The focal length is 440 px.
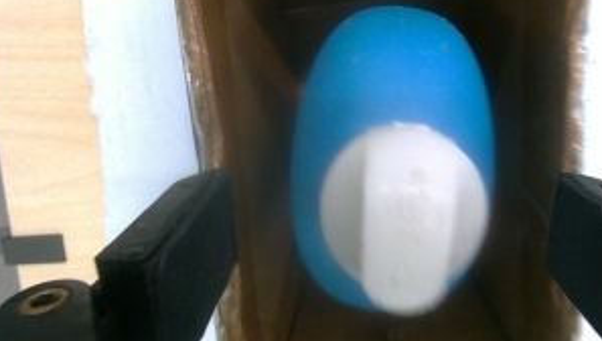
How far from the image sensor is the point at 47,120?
32.5cm

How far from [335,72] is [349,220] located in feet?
0.134

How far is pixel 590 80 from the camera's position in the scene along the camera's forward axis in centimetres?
25.1

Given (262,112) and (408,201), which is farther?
(262,112)

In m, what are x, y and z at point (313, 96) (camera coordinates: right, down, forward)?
(0.003, -0.019, 0.111)

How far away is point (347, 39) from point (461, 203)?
0.055 m

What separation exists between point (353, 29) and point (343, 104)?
0.78 inches

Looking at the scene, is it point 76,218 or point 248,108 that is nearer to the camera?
point 248,108

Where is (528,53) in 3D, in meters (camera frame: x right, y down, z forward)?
(0.067, -0.035, 0.123)

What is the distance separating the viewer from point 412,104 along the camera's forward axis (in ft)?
0.342

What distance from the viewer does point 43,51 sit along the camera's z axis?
0.317 m

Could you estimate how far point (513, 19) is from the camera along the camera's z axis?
0.132 metres

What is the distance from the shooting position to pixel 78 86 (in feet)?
1.040

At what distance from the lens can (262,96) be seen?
174mm

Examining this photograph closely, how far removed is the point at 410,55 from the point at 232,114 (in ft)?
0.183

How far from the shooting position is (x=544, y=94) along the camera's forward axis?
4.51 inches

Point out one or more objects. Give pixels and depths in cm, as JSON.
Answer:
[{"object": "blue bottle", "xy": [394, 94], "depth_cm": 10.5}, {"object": "white cap", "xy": [402, 216], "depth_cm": 9.0}]

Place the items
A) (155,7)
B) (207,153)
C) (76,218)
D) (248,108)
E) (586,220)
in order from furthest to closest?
(76,218) > (155,7) > (248,108) > (207,153) > (586,220)
